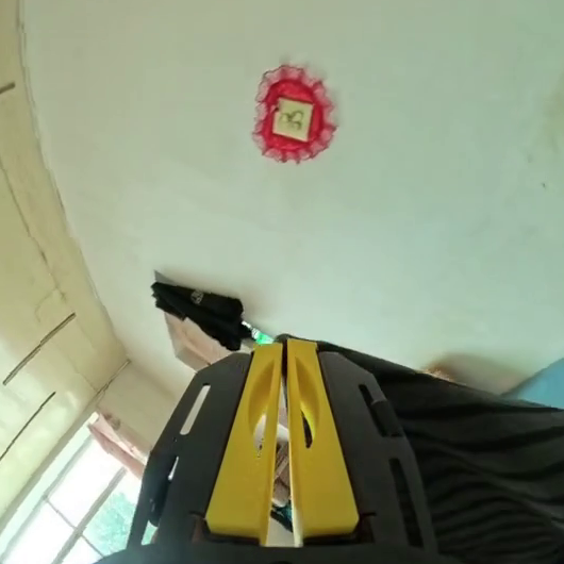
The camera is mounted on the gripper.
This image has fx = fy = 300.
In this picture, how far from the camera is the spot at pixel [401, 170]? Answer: around 27.3 in
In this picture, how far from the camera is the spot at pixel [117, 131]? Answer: around 41.8 in
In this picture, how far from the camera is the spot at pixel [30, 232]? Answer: around 64.5 in
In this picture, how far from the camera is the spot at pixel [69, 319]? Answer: around 88.8 in
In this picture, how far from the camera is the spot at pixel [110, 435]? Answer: around 107.1 in
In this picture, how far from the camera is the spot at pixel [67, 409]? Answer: around 103.7 in
